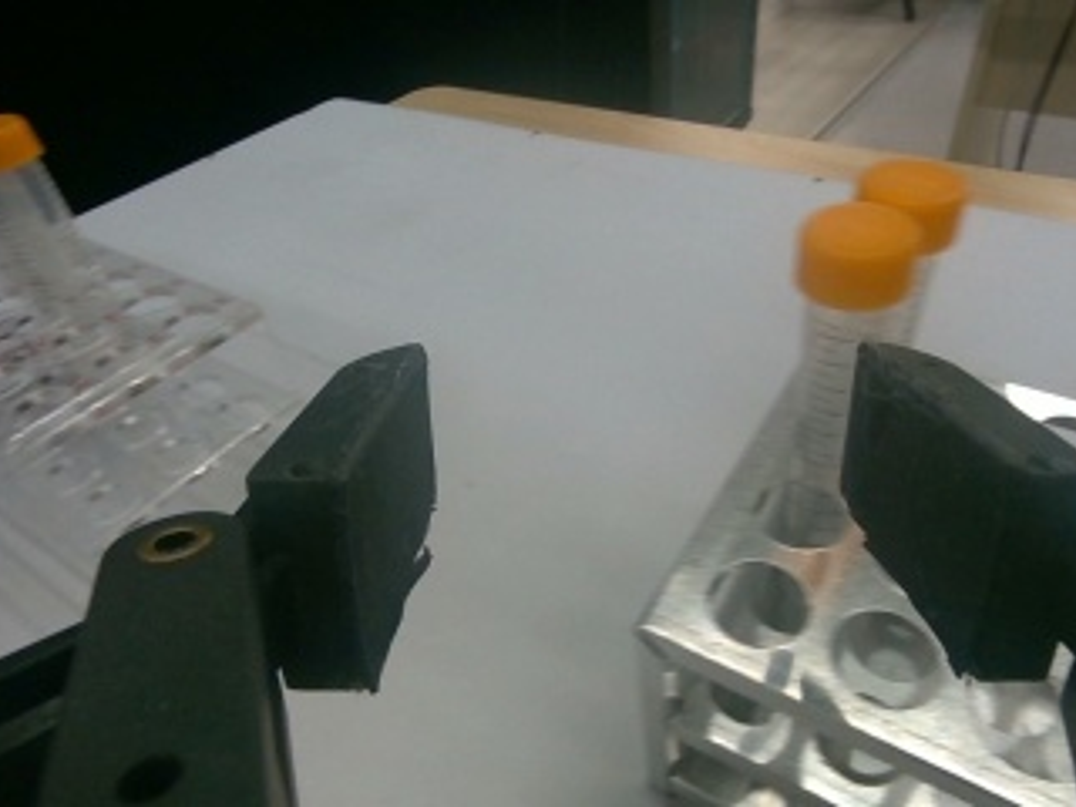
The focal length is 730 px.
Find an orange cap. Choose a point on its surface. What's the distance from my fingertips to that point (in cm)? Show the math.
Where the fingertips would meet: at (645, 446), depth ≈ 11.2 cm
Orange cap: at (862, 237), depth ≈ 12.6 cm
Forward = object depth − fingertip depth = 12.6 − 11.2 = 1.4 cm
Right of the fingertips ≈ 3.9 cm
Down from the fingertips ≈ -3.5 cm
Distance = √(forward² + right² + down²) = √(1.4² + 3.9² + (-3.5)²) = 5.4 cm
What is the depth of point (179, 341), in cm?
22.0
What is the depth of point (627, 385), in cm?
29.9
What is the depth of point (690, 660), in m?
0.130
